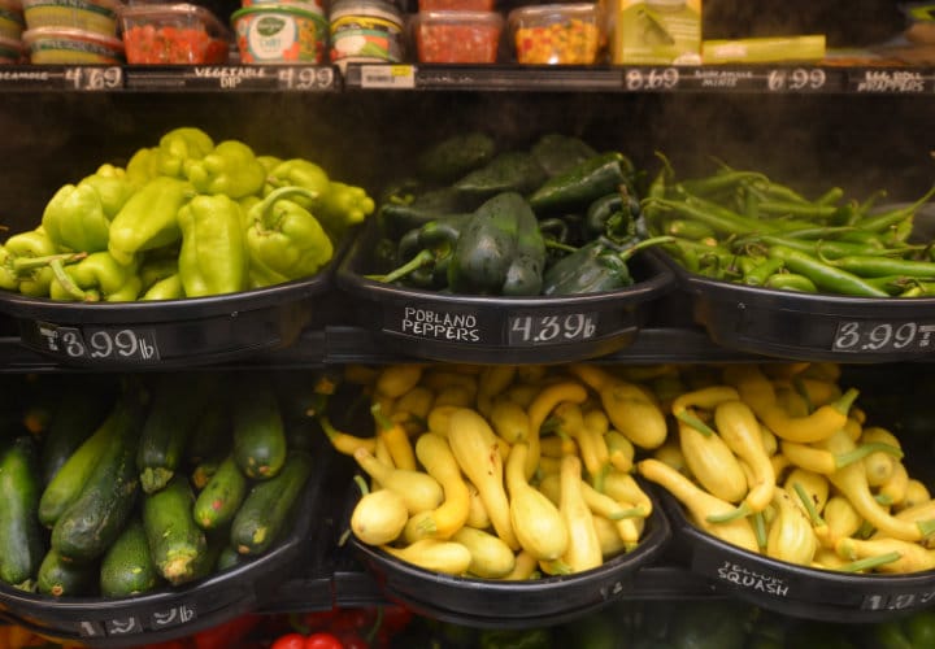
From where this photo was taken, how far away is the poblano pepper @ column 595, row 268, in meters? Roughly is fine. Just the number.
0.91

farther from camera: pixel column 862, row 109 or the green chili pepper @ column 825, row 274?
pixel column 862, row 109

Find the depth of the white chalk price sign @ column 95, row 343. Answer in meters. Roughly is fine. Just the number.
0.82

Check whether the distance from the camera to the black produce tray @ column 500, row 316 exceeds 0.39 m.
Yes.

What is the distance between the camera and pixel column 430, row 44, in meters? Roughly is fine. Just the number.
1.07

How far into the scene is the plastic tub of dip @ column 72, row 47, counting from the camera, in meters? Roughly is fine. Just the number.
1.03

distance camera pixel column 429, row 345
Answer in meters. Roughly is fine. Just the number.
0.86

